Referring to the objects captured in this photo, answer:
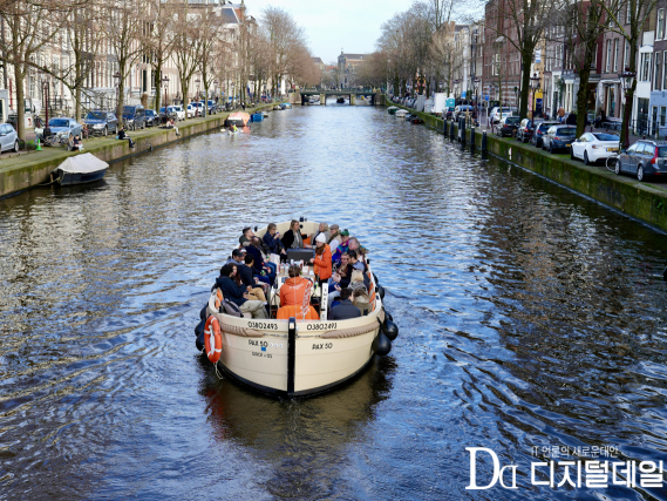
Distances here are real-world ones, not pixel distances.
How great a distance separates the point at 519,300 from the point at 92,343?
9.37 meters

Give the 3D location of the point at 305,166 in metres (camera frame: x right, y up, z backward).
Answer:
(-1.64, 4.92, -48.96)

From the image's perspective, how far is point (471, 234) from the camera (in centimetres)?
2764

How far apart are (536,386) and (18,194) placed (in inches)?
1050

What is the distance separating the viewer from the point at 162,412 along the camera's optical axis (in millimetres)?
12879

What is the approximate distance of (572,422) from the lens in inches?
488

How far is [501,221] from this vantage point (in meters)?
30.0

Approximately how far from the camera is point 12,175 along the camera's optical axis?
112ft

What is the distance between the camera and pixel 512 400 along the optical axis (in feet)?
43.5

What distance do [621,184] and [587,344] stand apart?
16.6m

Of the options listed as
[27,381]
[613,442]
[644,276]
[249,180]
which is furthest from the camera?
[249,180]

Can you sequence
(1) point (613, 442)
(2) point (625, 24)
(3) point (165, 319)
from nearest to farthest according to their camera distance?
(1) point (613, 442)
(3) point (165, 319)
(2) point (625, 24)

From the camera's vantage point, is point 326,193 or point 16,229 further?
point 326,193

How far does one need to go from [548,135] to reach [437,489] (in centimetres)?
3832

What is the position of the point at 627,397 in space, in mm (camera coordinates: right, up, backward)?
(4662, -2322, -13356)

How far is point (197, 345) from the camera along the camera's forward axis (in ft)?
49.3

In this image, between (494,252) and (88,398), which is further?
(494,252)

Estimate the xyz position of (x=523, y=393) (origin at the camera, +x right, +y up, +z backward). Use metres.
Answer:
(3.05, -2.30, -13.55)

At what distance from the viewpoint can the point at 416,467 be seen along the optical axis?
36.7ft

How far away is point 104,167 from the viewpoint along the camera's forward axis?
130 feet

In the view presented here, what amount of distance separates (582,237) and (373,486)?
17.7 m

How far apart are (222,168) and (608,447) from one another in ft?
125

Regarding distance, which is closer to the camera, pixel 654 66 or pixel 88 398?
pixel 88 398
